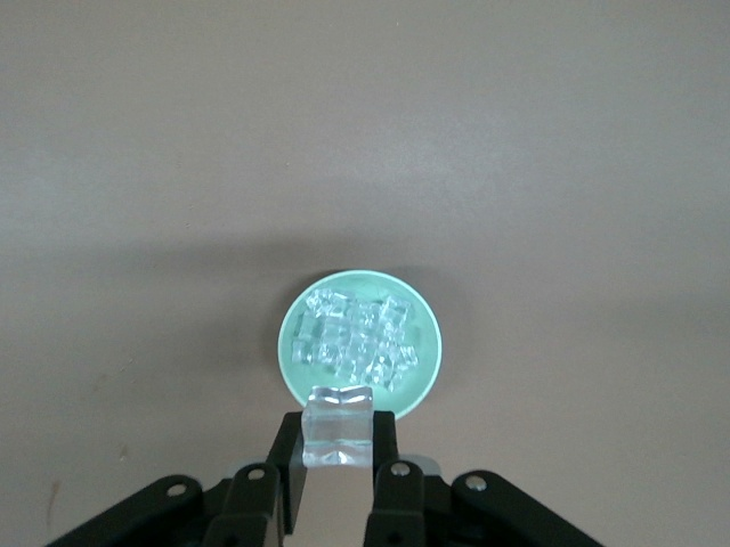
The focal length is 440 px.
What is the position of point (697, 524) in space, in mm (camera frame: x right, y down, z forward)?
(342, 259, 455)

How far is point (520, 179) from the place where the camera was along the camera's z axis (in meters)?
0.397

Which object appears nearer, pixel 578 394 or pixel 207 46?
pixel 207 46

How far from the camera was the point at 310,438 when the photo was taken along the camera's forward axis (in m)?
0.144

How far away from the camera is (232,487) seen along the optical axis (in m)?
0.110

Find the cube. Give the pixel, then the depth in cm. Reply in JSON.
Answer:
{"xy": [339, 424], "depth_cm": 14.6}

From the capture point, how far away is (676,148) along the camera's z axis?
1.296ft

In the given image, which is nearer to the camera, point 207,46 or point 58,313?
point 207,46

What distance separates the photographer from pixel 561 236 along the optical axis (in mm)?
406

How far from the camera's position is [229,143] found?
386 mm

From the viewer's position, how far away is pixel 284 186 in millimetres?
394

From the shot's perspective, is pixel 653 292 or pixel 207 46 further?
pixel 653 292

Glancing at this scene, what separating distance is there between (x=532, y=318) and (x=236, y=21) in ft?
1.224

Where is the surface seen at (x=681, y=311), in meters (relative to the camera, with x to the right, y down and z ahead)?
(0.301, 0.035, 0.419)

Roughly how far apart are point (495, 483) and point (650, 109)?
409 millimetres

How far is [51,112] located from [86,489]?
0.359m

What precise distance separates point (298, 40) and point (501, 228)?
24.2 cm

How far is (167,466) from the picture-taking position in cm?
43.3
